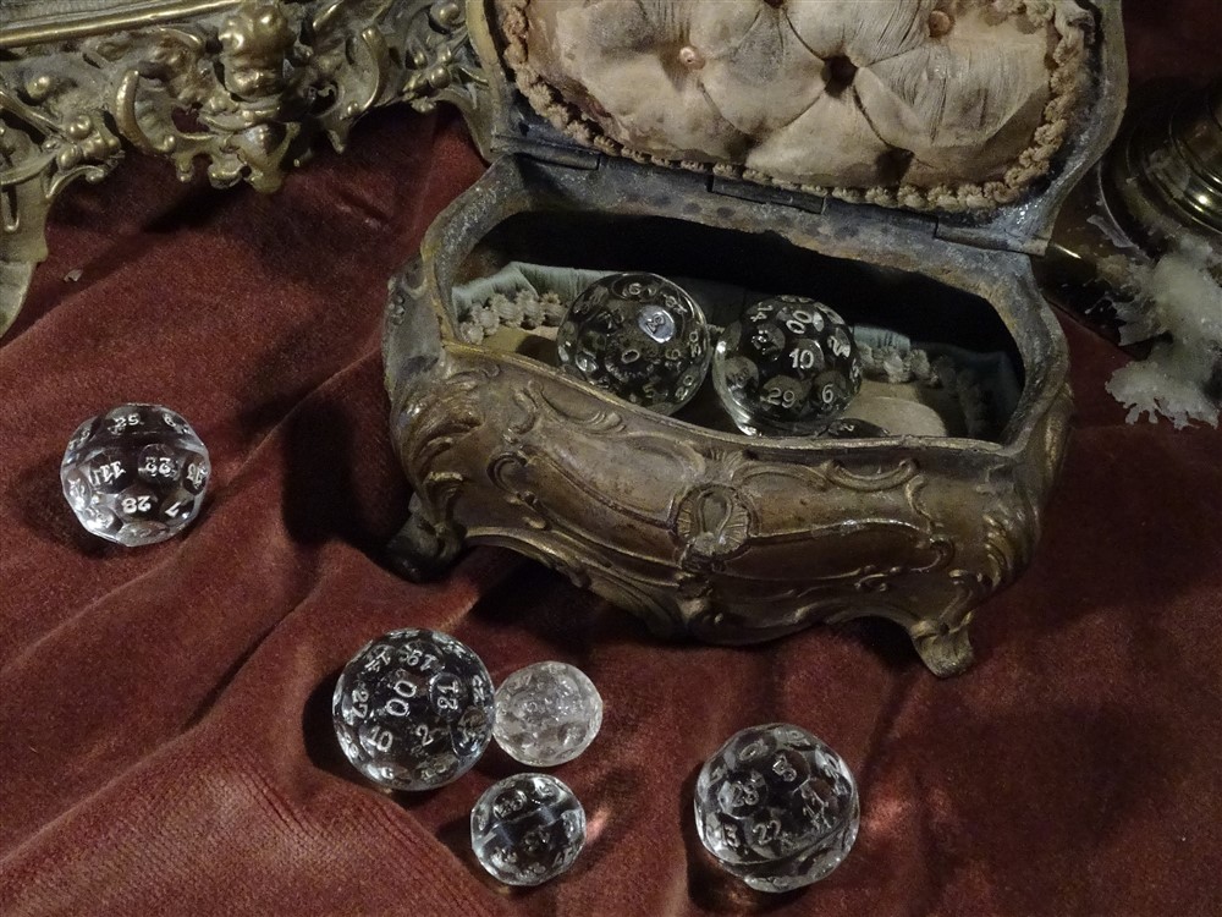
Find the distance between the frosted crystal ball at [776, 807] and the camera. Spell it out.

Fourteen inches.

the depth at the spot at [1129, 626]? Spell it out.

Seventeen inches.

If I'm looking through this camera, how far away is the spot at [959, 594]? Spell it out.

Fifteen inches.

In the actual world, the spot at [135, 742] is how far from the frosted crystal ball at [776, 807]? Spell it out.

Five inches.

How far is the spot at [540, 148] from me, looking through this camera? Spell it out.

Sixteen inches.

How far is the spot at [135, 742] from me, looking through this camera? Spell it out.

Fifteen inches.

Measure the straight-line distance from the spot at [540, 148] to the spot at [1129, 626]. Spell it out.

Seven inches.

